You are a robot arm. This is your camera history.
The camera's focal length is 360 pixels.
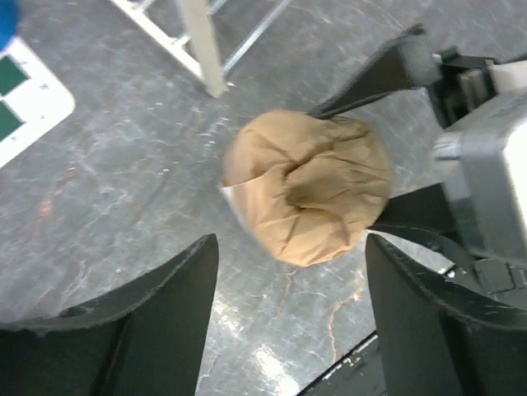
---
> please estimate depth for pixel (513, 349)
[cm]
5 cm.
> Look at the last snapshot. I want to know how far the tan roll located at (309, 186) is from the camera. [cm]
22 cm.
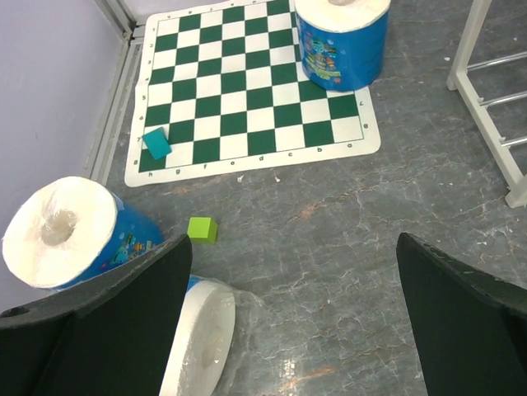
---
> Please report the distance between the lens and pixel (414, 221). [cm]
38 cm.
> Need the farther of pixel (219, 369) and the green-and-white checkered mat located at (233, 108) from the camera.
The green-and-white checkered mat located at (233, 108).
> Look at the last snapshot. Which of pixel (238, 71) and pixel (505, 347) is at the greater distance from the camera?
Pixel (238, 71).
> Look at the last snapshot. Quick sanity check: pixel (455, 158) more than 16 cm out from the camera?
Yes.
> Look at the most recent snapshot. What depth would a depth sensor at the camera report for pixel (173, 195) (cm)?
46 cm.
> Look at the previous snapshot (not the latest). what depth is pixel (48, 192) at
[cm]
41 cm.
